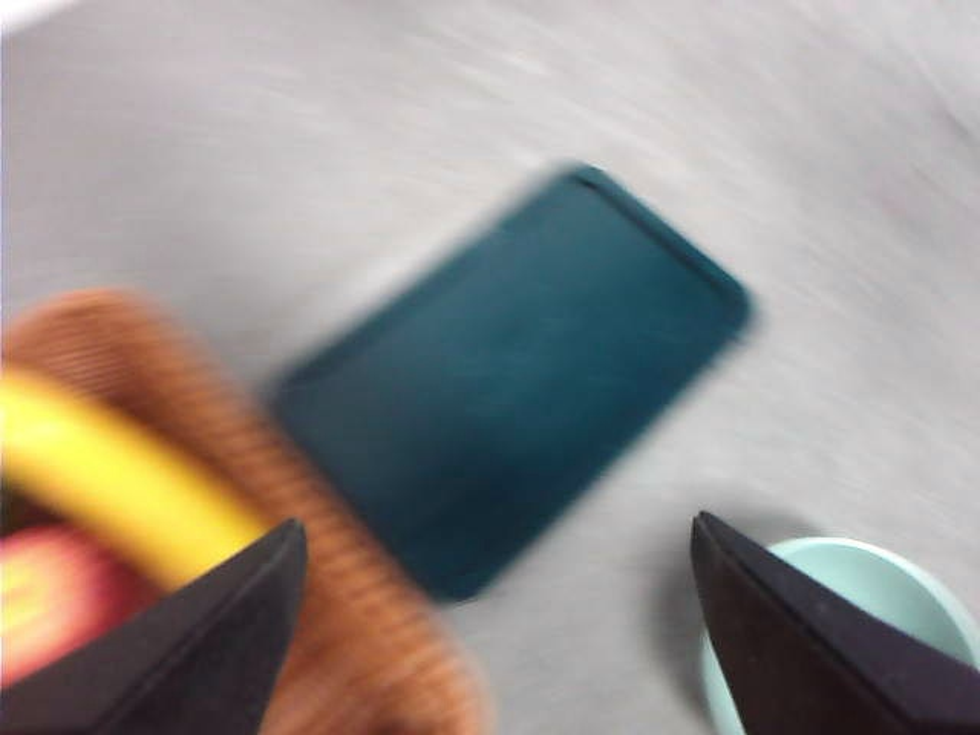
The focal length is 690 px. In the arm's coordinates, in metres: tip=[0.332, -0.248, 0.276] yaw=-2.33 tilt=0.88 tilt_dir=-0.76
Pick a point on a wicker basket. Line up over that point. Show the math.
Wicker basket: at (372, 666)
Where the gripper would land: (507, 684)
Error right in the picture ≈ -0.063 m
Error up in the picture ≈ 0.007 m
Picture right, in the arm's axes = (cos(yaw), sin(yaw)) = (cos(-2.33), sin(-2.33)) = (-0.688, -0.725)
Picture up, in the arm's axes = (-sin(yaw), cos(yaw)) = (0.725, -0.688)
Move = error right × picture right + error up × picture up = -0.063 × (-0.688, -0.725) + 0.007 × (0.725, -0.688) = (0.048, 0.041) m
New position = tip + move = (0.332, -0.248) + (0.048, 0.041) = (0.380, -0.207) m
Length of the move = √(0.048² + 0.041²) = 0.063 m
Already lined up (within 0.02 m)? 0.063 ≥ 0.02, so no
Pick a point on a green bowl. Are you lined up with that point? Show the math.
Green bowl: at (882, 582)
Where the gripper would land: (507, 684)
Error right in the picture ≈ 0.193 m
Error up in the picture ≈ 0.045 m
Picture right, in the arm's axes = (cos(yaw), sin(yaw)) = (cos(-2.33), sin(-2.33)) = (-0.688, -0.725)
Picture up, in the arm's axes = (-sin(yaw), cos(yaw)) = (0.725, -0.688)
Move = error right × picture right + error up × picture up = 0.193 × (-0.688, -0.725) + 0.045 × (0.725, -0.688) = (-0.100, -0.171) m
New position = tip + move = (0.332, -0.248) + (-0.100, -0.171) = (0.232, -0.419) m
Length of the move = √((-0.100)² + (-0.171)²) = 0.198 m
Lined up (within 0.02 m)? 0.198 ≥ 0.02, so no
